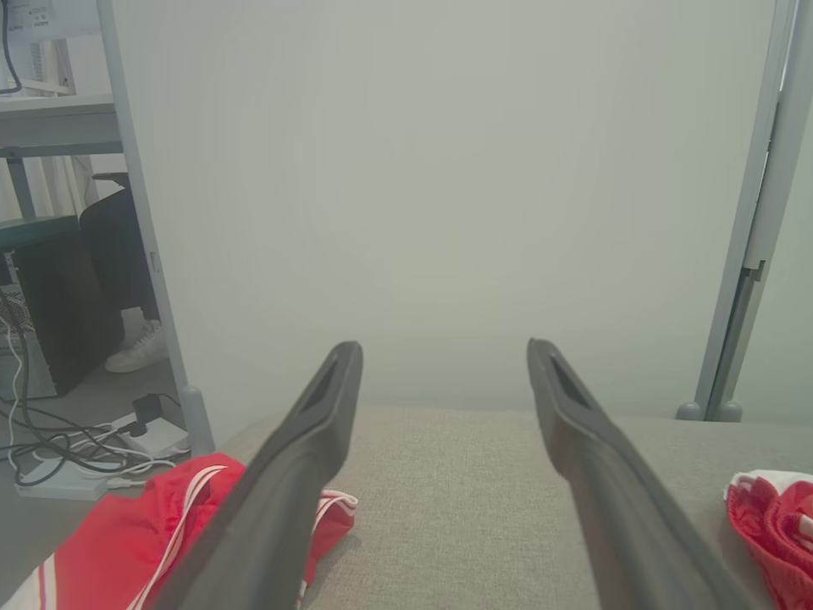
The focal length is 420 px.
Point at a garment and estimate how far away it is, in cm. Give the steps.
Position in the image: (110, 234)
Endpoints: (103, 199), (128, 307)
Span in the image = √((128 − 103)² + (307 − 199)²) = 111 px
Physical span ≈ 39.9 cm
Depth = focal length × physical span / span in the image = 420 × 39.9 / 111 = 151.0 cm
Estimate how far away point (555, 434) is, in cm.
8.1
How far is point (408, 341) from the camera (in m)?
0.755
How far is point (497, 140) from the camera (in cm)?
63.3
